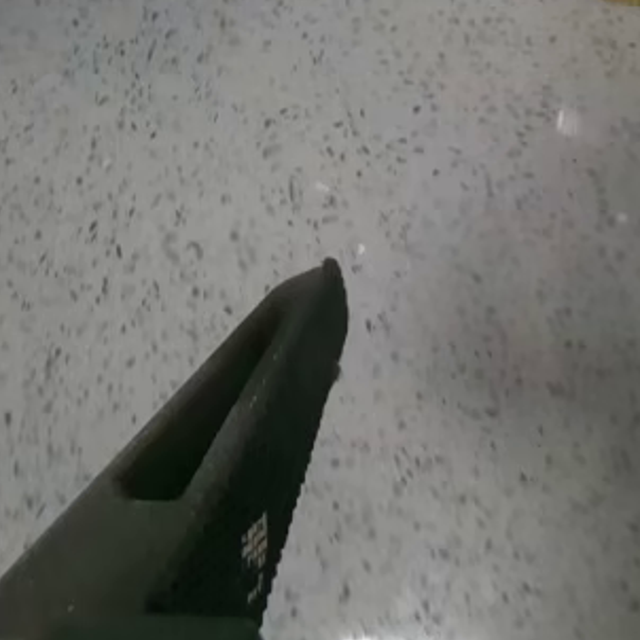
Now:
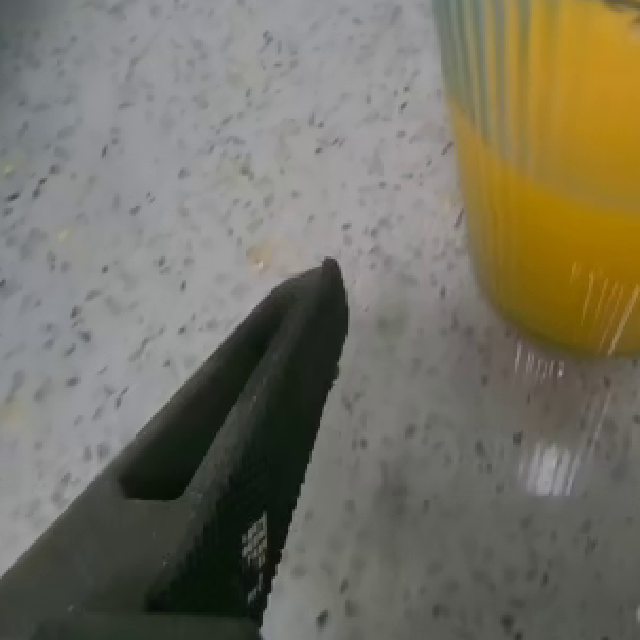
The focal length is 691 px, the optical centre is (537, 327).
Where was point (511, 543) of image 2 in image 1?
[531, 96]
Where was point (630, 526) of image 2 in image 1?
[606, 104]
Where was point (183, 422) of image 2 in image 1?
on the gripper
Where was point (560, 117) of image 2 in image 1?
out of view
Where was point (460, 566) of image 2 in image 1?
[498, 101]
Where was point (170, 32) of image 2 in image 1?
out of view
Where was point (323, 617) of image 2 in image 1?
[415, 109]
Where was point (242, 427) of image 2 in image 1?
on the gripper
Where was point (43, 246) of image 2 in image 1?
out of view
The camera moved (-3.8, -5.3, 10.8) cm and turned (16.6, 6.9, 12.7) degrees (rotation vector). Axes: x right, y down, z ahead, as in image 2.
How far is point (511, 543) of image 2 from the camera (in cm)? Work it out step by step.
Match in image 1: (531, 96)
Lens distortion: small
Without the rotation = (531, 96) rotated by (-16.6, -6.9, -12.7) degrees = (423, 317)
Parallax in y = 317 - 543 = -226 px
Pixels from centre = 317 - 327 = -10 px
Depth = (focal length * move down - pixels from centre * move ahead) / parallax = (691 * (-5.3) - (-10) * 10.8) / (-226) = (-3662.3 - (-108)) / (-226) = -3554.3 / (-226) = 15.7 cm
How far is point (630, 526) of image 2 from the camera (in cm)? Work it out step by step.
Match in image 1: (606, 104)
Lens distortion: small
Without the rotation = (606, 104) rotated by (-16.6, -6.9, -12.7) degrees = (495, 310)
Parallax in y = 310 - 526 = -216 px
Pixels from centre = 310 - 327 = -17 px
Depth = (focal length * move down - pixels from centre * move ahead) / parallax = (691 * (-5.3) - (-17) * 10.8) / (-216) = (-3662.3 - (-183.6)) / (-216) = -3478.7 / (-216) = 16.1 cm
